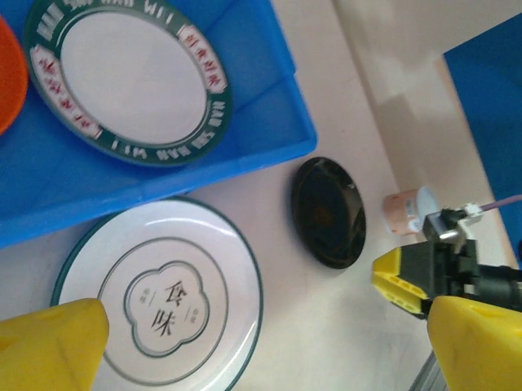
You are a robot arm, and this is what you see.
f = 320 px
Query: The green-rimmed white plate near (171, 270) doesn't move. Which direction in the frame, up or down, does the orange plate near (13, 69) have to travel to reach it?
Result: down
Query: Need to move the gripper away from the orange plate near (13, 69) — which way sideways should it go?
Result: right
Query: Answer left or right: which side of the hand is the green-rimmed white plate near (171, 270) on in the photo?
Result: left
